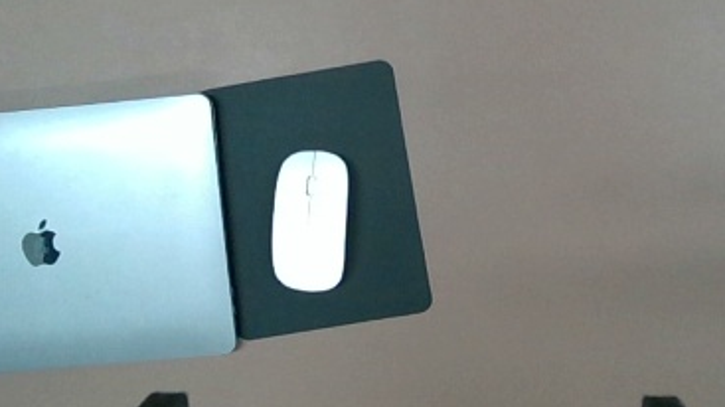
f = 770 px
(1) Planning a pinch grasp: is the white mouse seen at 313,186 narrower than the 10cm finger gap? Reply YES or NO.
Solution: YES.
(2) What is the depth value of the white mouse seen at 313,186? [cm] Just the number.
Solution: 61.1
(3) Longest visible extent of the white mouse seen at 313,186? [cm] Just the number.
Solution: 11.3
